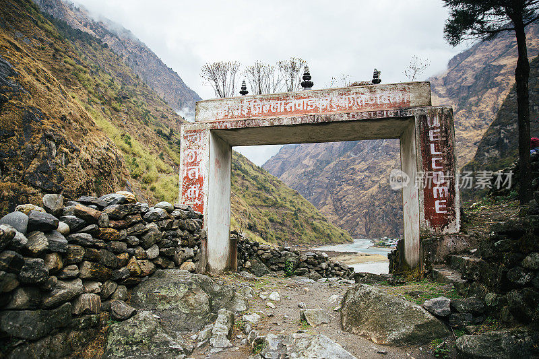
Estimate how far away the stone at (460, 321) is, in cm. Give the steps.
Opposite edges: (448, 320), (472, 320)
Physical size ≈ 31.7 cm
Apparent size = 472 - 448 = 24 px
Focal length ≈ 300 px
Depth = focal length · physical size / apparent size = 300 · 31.7 / 24 = 396.2 cm
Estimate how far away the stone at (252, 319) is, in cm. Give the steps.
Opposite edges: (243, 315), (259, 320)
Physical size ≈ 28.8 cm
Apparent size = √((259 - 243)² + (320 - 315)²) = 17 px
Depth = focal length · physical size / apparent size = 300 · 28.8 / 17 = 508.2 cm
